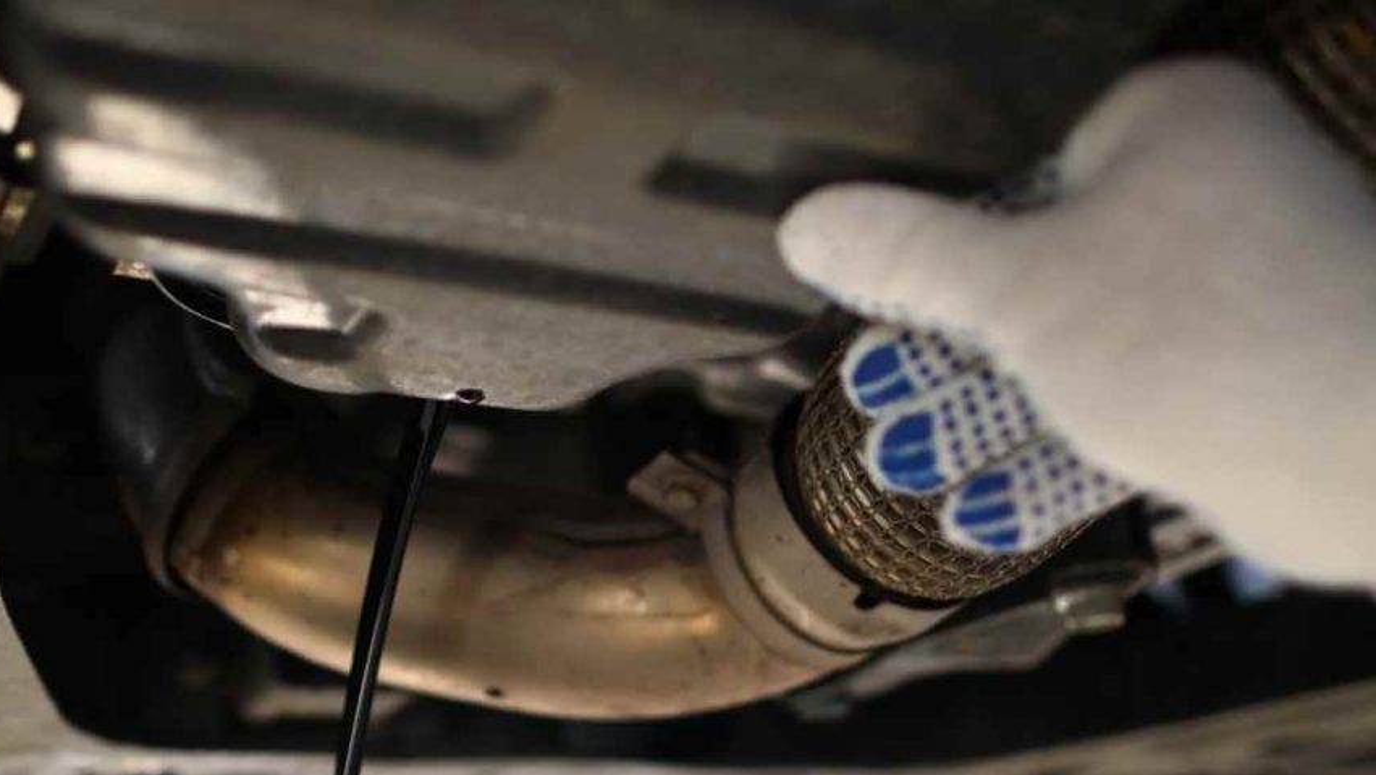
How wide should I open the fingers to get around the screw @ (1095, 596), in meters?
0.018m or so.
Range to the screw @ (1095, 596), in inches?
21.4in, roughly.
